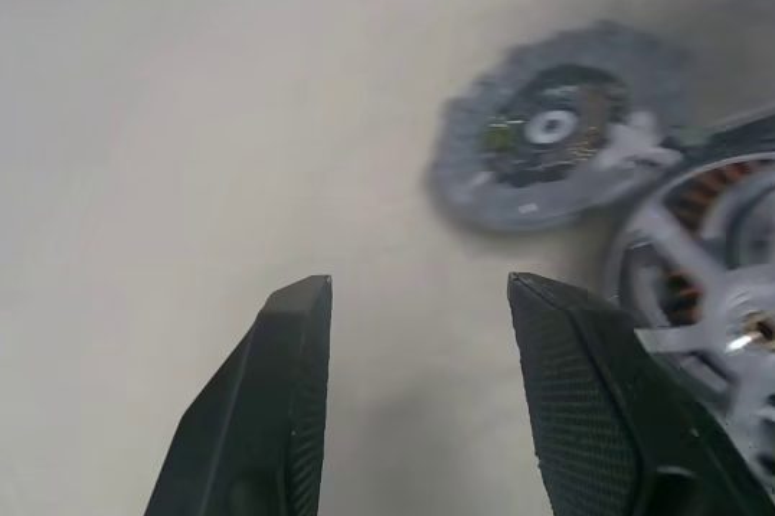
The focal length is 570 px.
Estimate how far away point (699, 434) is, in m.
0.061
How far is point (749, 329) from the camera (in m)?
0.134
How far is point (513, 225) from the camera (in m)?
0.175
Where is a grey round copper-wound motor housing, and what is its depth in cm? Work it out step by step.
Pixel: (574, 124)
Opposite edges: (431, 172), (685, 87)
Span in the image = √((685 − 431)² + (172 − 87)²) = 268 px
Actual span ≈ 9.1 cm
Distance = focal length × actual span ÷ span in the image = 570 × 9.1 ÷ 268 = 19.4 cm
